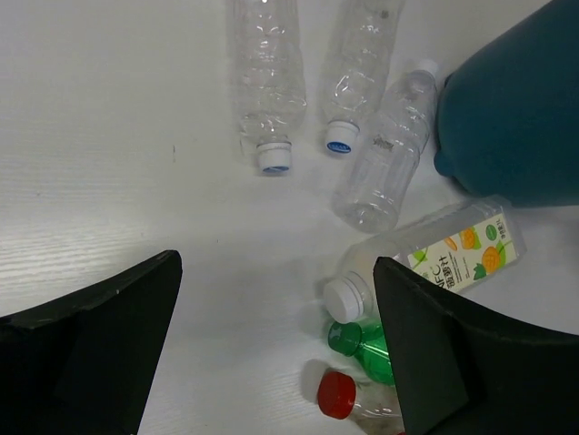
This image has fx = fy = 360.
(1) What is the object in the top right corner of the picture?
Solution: It is a teal container that looks like a bucket or bin.
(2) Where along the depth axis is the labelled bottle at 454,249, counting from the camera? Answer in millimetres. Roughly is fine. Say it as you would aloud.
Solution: three hundred forty-one millimetres
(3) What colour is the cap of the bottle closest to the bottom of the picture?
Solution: The cap is red.
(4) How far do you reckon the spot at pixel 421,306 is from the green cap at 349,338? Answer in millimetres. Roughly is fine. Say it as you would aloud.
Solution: two hundred fifty-one millimetres
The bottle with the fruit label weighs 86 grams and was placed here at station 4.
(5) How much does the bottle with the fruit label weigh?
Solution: 86 grams
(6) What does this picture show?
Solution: Several plastic bottles lie on a white surface beside a teal container, with two dark gripper fingers in the foreground.
